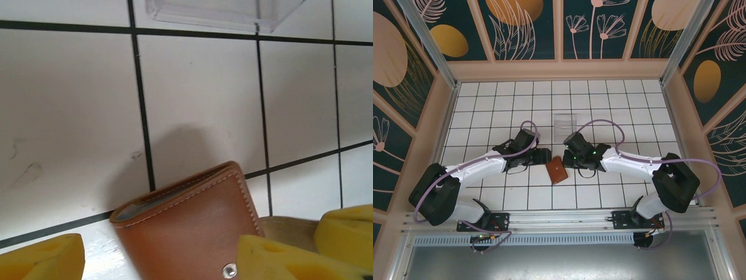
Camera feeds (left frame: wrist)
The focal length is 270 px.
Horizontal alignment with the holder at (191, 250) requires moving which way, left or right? To grasp the holder at (191, 250), the jaws have to slide right.
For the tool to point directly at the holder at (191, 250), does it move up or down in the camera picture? To point right at the holder at (191, 250), the image-frame shift for the gripper is down.
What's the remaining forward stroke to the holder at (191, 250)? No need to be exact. Looking down the gripper's axis, the fingertips are behind the holder at (191, 250) by 0.03 m.
